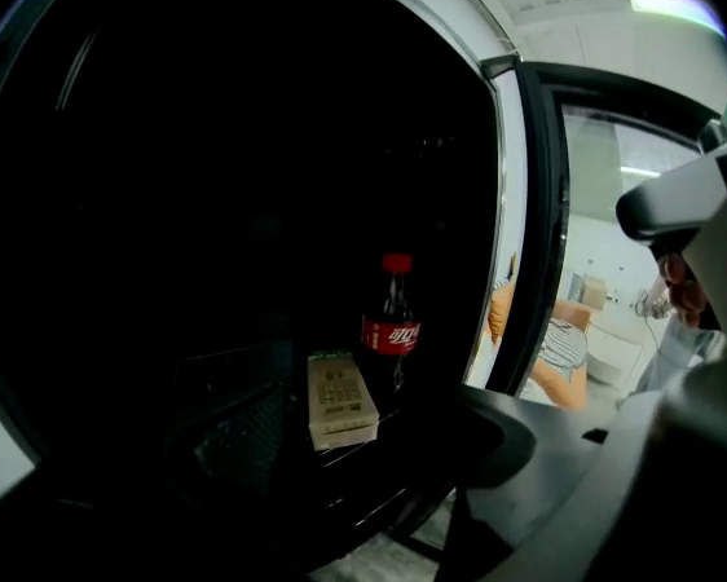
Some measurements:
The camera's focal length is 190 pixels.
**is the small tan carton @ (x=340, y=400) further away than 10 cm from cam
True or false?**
True

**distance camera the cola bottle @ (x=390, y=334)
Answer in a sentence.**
The cola bottle @ (x=390, y=334) appears at a camera distance of 17.6 cm.

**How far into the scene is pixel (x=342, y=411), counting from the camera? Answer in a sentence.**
The z-distance from the camera to pixel (x=342, y=411) is 14.2 cm.

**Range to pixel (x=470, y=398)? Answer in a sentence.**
The z-distance from the camera to pixel (x=470, y=398) is 6.3 cm.

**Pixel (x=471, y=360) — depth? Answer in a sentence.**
Pixel (x=471, y=360) appears at a camera distance of 20.8 cm.

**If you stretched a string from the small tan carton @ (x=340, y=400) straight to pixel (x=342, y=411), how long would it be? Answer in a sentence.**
distance from the small tan carton @ (x=340, y=400) to pixel (x=342, y=411) is roughly 1.3 cm

